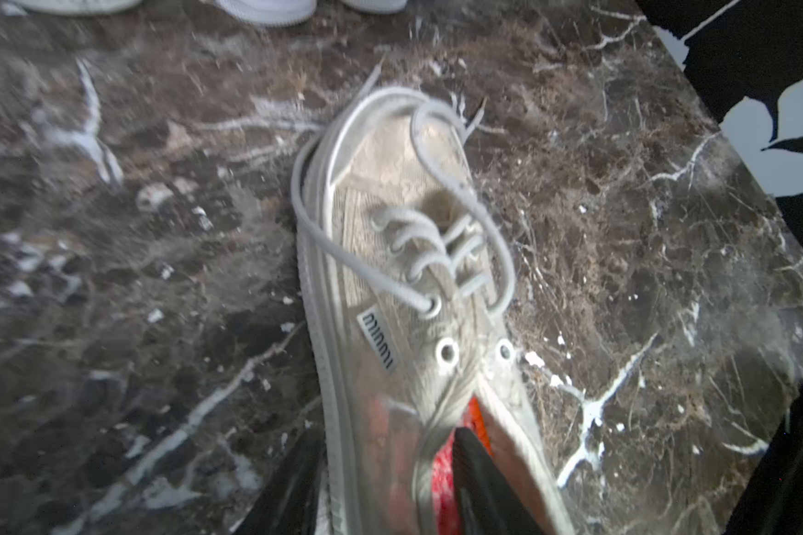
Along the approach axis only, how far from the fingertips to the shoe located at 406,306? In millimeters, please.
33 millimeters
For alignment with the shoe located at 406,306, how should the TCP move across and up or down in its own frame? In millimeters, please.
right: 9 millimeters and up: 25 millimeters
